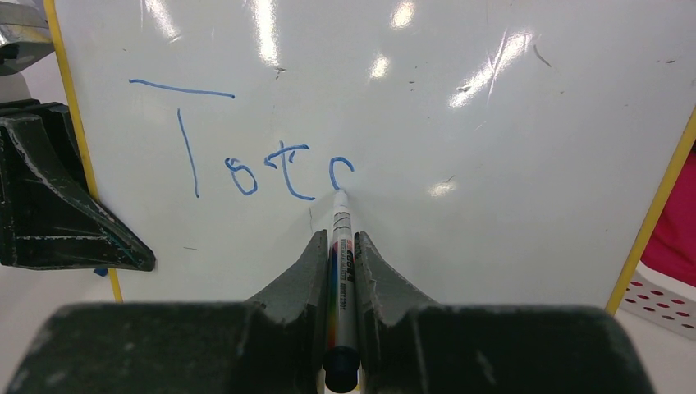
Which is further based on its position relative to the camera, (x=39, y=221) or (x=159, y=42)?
(x=39, y=221)

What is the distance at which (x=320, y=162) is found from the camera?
208mm

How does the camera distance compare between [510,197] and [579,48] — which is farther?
[510,197]

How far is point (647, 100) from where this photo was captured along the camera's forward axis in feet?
0.535

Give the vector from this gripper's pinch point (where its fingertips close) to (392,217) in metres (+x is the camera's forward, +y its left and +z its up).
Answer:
(0.062, -0.029, 0.005)

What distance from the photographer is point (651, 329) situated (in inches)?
12.39

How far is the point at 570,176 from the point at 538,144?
0.080 feet

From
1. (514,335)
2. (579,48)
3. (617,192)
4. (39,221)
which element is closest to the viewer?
(514,335)

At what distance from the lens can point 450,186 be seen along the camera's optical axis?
0.648 ft

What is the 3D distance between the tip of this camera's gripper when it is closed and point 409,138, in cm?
7.4

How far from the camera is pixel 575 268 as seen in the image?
0.668 feet

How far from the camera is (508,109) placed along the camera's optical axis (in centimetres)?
17.6

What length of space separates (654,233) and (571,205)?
187 millimetres

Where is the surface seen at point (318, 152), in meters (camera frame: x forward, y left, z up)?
(0.205, 0.016, 0.027)

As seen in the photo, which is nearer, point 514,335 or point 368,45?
point 514,335

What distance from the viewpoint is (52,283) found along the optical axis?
1.147 ft

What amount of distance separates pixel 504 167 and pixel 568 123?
35 millimetres

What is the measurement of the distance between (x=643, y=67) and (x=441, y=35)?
0.298 ft

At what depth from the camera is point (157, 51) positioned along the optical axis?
200 millimetres

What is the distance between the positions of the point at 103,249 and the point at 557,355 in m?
0.285

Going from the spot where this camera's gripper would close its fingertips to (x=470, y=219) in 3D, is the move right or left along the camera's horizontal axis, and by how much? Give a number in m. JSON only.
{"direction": "right", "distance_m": 0.073}

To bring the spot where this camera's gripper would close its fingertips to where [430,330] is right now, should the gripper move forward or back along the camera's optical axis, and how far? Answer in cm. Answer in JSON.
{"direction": "back", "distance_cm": 11.3}

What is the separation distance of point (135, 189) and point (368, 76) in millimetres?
174

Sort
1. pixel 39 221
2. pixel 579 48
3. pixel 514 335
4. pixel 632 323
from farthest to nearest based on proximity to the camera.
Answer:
pixel 632 323 > pixel 39 221 > pixel 579 48 > pixel 514 335

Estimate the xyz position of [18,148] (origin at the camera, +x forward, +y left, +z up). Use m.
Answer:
(0.206, 0.192, 0.029)

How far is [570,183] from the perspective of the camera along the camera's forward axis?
7.23 inches

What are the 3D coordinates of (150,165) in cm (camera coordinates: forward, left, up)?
(23.0, 12.8, 2.1)
